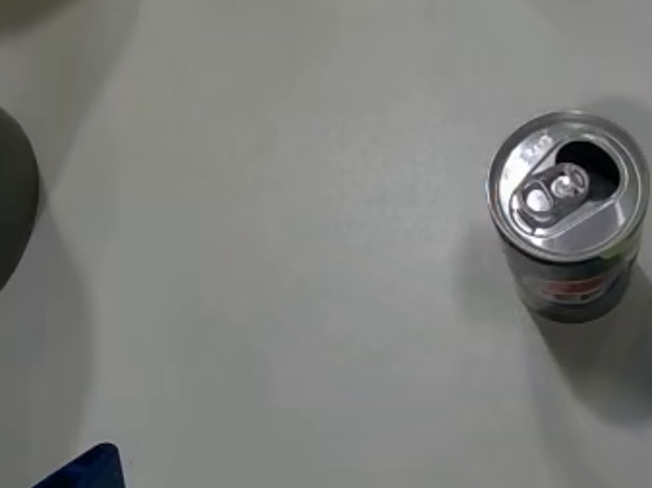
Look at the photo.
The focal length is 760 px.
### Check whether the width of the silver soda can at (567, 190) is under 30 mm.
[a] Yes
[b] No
b

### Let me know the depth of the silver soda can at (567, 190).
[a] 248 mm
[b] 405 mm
a

